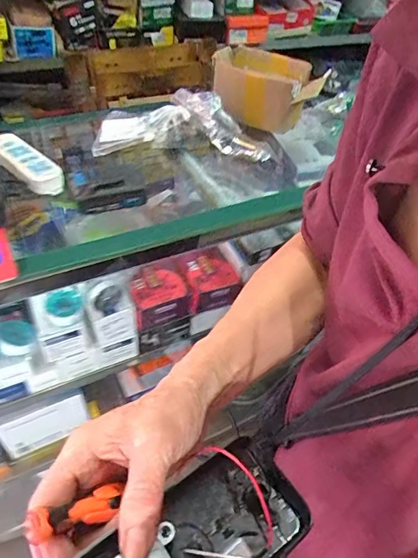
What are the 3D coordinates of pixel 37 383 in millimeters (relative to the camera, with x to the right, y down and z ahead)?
(-294, 178, 736)

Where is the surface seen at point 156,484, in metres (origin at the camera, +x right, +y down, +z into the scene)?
(-0.030, 0.117, 0.245)

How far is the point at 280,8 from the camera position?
2.269 meters

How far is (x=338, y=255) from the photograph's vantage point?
344 millimetres

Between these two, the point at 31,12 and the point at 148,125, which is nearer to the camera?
the point at 148,125

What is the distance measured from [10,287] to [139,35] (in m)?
1.694

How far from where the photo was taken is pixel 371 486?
0.280 m

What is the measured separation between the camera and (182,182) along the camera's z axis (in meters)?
0.934

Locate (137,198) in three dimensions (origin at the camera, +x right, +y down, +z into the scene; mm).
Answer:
(-116, -130, 696)

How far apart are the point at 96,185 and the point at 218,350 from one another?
0.415 meters

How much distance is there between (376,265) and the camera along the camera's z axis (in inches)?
10.07

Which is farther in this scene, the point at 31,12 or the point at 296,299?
the point at 31,12

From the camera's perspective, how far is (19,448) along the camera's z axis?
2.761 ft

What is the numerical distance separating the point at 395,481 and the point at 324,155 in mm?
945

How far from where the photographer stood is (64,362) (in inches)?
28.89

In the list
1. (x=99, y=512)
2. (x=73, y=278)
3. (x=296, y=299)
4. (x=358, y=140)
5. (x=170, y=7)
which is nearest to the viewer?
(x=99, y=512)

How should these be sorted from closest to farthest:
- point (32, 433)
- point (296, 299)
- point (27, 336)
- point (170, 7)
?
point (296, 299) → point (27, 336) → point (32, 433) → point (170, 7)

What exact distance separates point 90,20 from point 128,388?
1.607 meters

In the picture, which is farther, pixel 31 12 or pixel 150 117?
pixel 31 12

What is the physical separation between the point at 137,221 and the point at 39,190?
31.7 cm

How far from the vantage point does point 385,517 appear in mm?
261

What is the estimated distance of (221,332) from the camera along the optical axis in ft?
1.176

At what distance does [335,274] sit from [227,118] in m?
0.583
